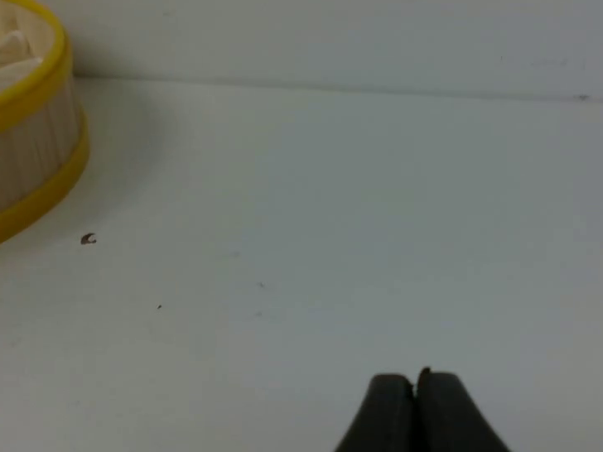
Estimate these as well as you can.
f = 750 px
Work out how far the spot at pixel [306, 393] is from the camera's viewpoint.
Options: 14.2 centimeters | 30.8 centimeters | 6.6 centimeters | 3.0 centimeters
30.8 centimeters
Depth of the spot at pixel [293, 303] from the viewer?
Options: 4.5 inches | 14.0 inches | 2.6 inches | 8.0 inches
14.0 inches
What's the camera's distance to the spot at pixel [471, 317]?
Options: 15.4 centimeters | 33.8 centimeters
33.8 centimeters
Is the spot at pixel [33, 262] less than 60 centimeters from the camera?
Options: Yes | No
Yes
